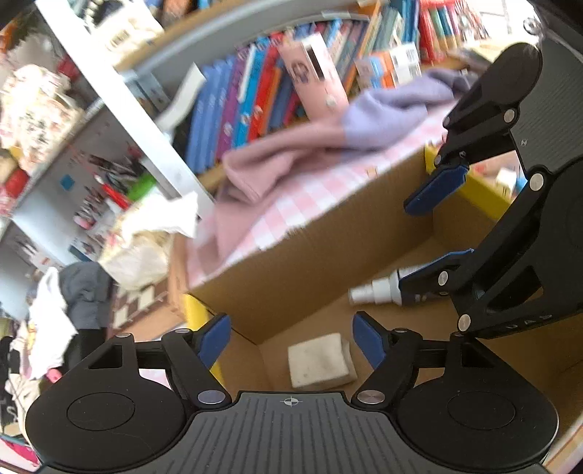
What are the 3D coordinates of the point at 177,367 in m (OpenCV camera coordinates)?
(-0.035, 0.035, 0.071)

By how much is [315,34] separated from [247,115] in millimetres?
207

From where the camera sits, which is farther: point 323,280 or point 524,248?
point 323,280

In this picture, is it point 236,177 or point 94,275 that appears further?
point 94,275

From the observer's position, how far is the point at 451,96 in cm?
41.3

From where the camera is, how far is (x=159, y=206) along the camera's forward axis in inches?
13.30

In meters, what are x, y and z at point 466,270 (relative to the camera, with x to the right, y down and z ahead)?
(0.074, 0.008, 0.099)

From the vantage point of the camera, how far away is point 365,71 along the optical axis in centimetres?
43.4

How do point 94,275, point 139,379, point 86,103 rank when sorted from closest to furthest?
point 139,379 < point 86,103 < point 94,275

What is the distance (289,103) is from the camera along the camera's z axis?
48.3 centimetres

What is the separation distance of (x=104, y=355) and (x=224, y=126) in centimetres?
50.1

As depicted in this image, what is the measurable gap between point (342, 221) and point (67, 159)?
801mm

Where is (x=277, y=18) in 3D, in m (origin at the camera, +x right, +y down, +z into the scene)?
(-0.038, -0.556, 0.471)

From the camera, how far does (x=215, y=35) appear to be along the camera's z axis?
0.475 meters

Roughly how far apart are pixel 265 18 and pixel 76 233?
0.732 metres

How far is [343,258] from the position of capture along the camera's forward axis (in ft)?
0.781

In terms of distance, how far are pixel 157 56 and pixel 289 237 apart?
18.59 inches

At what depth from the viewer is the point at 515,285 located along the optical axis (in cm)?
7.2

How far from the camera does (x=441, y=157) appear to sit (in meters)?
0.135

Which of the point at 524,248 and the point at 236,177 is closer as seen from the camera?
the point at 524,248

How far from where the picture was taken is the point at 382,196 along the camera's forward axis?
0.210m

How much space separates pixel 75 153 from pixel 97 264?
14.72 inches

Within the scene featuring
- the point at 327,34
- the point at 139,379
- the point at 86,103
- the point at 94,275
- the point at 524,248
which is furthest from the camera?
the point at 94,275
